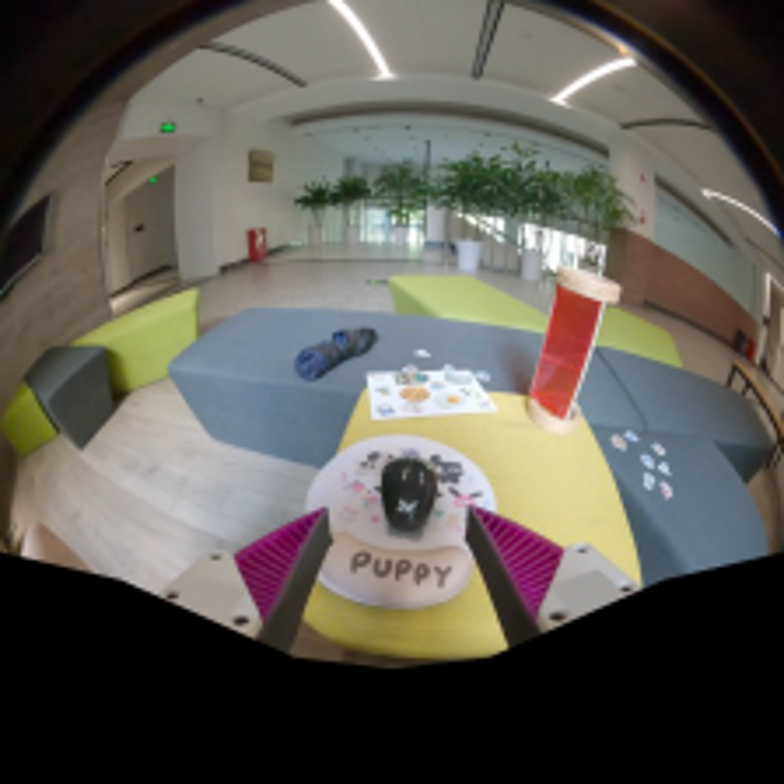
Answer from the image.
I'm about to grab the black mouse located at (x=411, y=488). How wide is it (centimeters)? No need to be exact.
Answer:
approx. 6 centimeters
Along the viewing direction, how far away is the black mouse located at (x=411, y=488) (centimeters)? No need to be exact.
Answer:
approx. 31 centimeters
